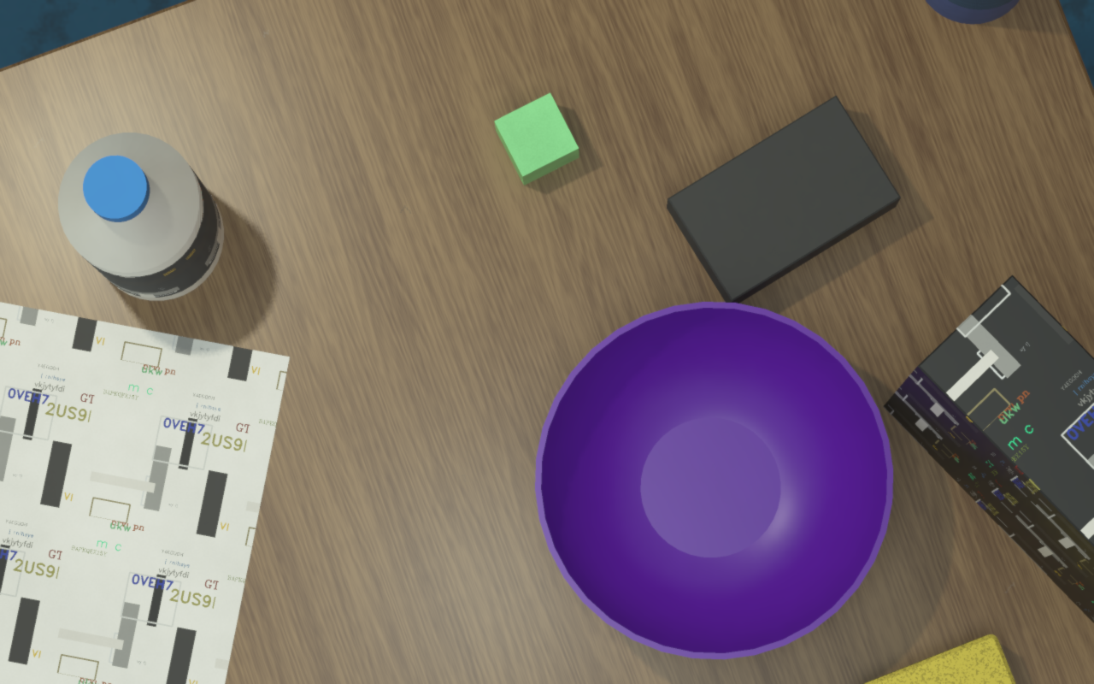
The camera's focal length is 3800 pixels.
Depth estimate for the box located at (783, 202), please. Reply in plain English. I'd say 191 cm.
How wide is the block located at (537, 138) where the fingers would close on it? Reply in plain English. It measures about 3 cm.
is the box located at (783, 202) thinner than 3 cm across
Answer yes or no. no
